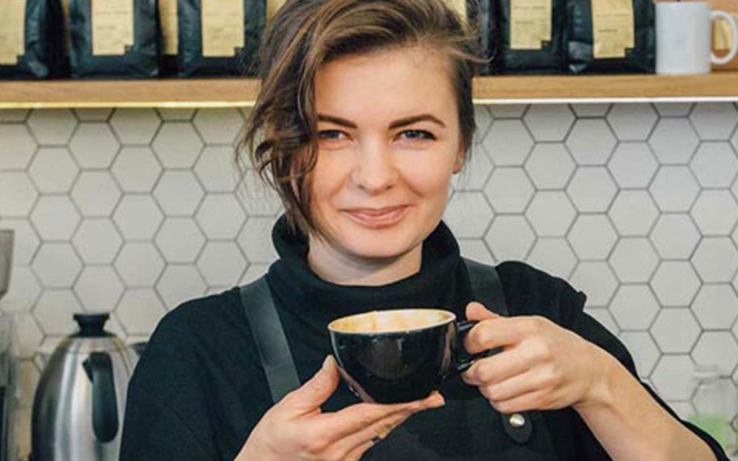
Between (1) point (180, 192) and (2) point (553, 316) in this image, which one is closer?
(2) point (553, 316)

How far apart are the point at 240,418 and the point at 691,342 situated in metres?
1.50

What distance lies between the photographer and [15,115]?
2907 mm

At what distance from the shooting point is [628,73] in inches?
103

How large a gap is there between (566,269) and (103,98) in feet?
2.92

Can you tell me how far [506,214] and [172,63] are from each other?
0.66 meters

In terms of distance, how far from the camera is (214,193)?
288cm

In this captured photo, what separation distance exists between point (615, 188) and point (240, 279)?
706 millimetres

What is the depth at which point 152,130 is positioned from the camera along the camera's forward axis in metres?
2.89

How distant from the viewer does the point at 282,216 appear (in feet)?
5.44

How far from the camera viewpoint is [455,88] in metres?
1.57

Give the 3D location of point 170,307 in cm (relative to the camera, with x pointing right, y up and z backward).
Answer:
(-36, -14, -289)

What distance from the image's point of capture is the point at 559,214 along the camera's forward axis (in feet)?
9.40

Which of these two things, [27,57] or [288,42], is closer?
[288,42]

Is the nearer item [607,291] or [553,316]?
[553,316]

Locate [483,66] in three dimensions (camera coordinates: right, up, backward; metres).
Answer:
(0.13, 0.19, -1.79)

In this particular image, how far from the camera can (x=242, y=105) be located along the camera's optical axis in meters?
2.75

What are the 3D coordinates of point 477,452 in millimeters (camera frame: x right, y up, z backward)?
(108, -222, -1566)

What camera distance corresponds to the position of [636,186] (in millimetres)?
2862

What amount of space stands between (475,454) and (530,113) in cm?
138

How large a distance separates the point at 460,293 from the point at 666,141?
1.29 meters
